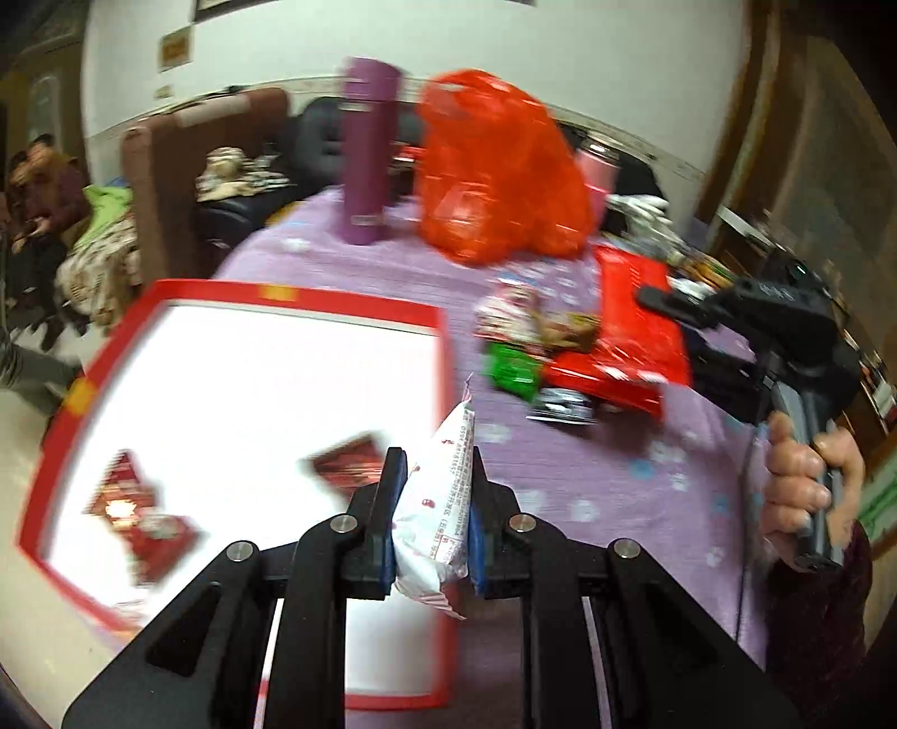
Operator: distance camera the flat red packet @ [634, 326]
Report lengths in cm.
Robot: 18.2 cm
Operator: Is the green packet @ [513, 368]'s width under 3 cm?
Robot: no
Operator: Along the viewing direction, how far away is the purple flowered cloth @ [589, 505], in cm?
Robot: 20.5 cm
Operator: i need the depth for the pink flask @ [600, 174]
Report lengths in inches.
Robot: 18.2 in
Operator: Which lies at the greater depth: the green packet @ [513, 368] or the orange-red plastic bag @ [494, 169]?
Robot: the orange-red plastic bag
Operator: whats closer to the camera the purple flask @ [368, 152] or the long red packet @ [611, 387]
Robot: the long red packet
